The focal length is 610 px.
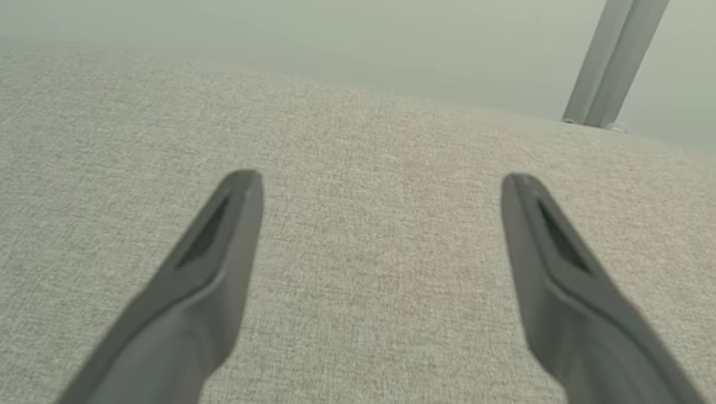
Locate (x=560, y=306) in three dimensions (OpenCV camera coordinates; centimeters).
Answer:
(2.7, 1.4, 8.1)

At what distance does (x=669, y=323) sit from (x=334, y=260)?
0.160 m

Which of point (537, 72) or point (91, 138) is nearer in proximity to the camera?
point (91, 138)

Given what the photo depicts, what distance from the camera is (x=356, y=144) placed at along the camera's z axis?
36.9 cm

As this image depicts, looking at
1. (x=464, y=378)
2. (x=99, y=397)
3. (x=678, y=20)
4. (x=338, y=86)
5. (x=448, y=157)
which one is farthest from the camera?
(x=678, y=20)

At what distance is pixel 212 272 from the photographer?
0.079m

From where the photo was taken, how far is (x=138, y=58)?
441 mm

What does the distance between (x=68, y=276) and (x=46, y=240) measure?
0.026m

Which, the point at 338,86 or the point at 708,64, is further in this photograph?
the point at 708,64

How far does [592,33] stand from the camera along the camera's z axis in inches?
28.12

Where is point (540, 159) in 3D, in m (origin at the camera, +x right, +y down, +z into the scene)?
(0.122, -0.029, 0.398)

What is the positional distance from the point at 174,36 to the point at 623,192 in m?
0.575

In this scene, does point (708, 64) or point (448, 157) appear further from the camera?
point (708, 64)

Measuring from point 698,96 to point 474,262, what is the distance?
62.1 centimetres

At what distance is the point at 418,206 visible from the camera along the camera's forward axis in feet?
1.065

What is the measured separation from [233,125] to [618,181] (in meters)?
0.249

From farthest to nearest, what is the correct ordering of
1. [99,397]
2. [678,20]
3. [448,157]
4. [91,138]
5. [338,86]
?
[678,20] → [338,86] → [448,157] → [91,138] → [99,397]

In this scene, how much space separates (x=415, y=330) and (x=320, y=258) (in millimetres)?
56

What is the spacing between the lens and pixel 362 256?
0.284 metres

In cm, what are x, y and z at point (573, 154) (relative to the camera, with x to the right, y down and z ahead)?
(15.0, -3.3, 41.4)

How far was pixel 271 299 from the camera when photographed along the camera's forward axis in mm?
255

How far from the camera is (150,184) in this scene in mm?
306

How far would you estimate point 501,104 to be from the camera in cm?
77.2
